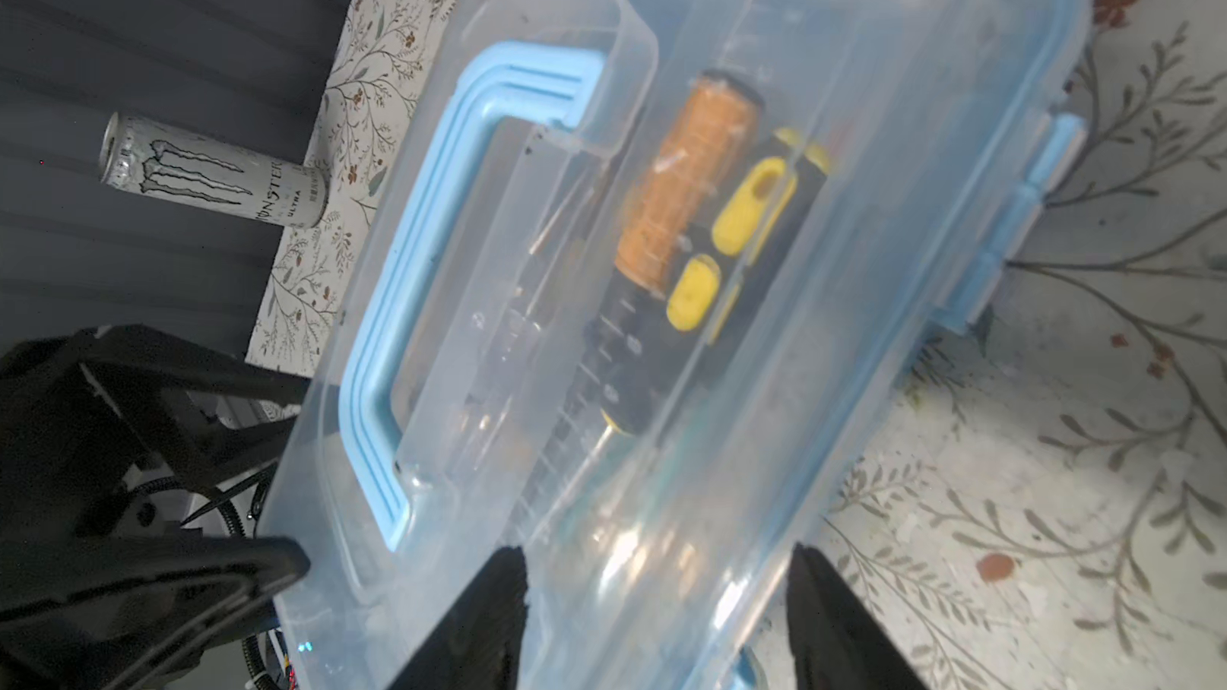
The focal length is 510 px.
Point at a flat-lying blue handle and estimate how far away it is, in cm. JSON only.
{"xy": [529, 81], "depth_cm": 12.4}
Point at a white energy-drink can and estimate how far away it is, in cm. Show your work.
Location: (160, 160)
Opposite edges: (205, 208), (222, 141)
Apparent span = sqrt((222 - 205)^2 + (208 - 141)^2) = 69 px
Real span ≈ 5.5 cm
Distance from the camera = focal length * real span / apparent span = 510 * 5.5 / 69 = 40.7 cm
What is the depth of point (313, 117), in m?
0.58
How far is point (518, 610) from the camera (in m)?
0.09
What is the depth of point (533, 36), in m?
0.13
